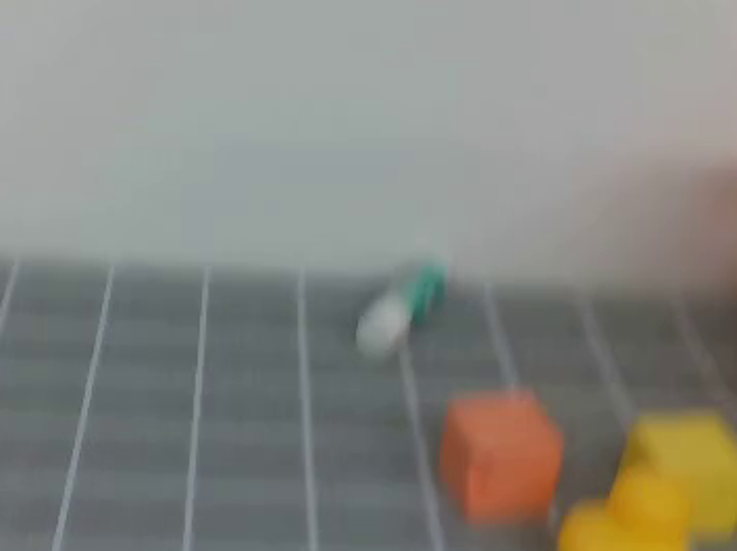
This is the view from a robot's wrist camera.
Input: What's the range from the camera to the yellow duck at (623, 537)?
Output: 18.6 inches
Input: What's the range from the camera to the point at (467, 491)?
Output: 19.9 inches
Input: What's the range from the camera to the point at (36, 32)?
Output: 23.7 inches
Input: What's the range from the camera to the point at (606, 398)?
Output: 23.3 inches
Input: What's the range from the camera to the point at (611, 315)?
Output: 25.9 inches
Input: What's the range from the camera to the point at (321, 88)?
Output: 24.4 inches
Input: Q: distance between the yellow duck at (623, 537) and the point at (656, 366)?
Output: 6.4 inches
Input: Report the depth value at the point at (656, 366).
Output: 24.3 inches
